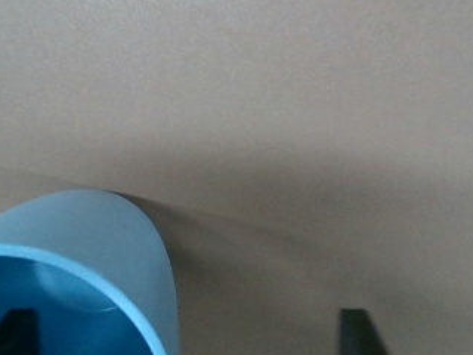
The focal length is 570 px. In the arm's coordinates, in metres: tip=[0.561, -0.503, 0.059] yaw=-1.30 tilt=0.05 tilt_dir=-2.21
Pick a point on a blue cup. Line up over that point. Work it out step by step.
Blue cup: at (65, 259)
Spot straight below the gripper: (188, 326)
Offset right in the image ≈ -0.026 m
Offset up in the image ≈ 0.032 m
Image right, in the arm's axes = (cos(yaw), sin(yaw)) = (cos(-1.30), sin(-1.30)) = (0.267, -0.964)
Image up, in the arm's axes = (-sin(yaw), cos(yaw)) = (0.964, 0.267)
Move = offset right × image right + offset up × image up = -0.026 × (0.267, -0.964) + 0.032 × (0.964, 0.267) = (0.024, 0.034) m
Target = tip + move = (0.561, -0.503) + (0.024, 0.034) = (0.585, -0.469) m
Distance to move = √(0.024² + 0.034²) = 0.042 m
Lined up before moving (within 0.02 m)? 0.042 ≥ 0.02, so no
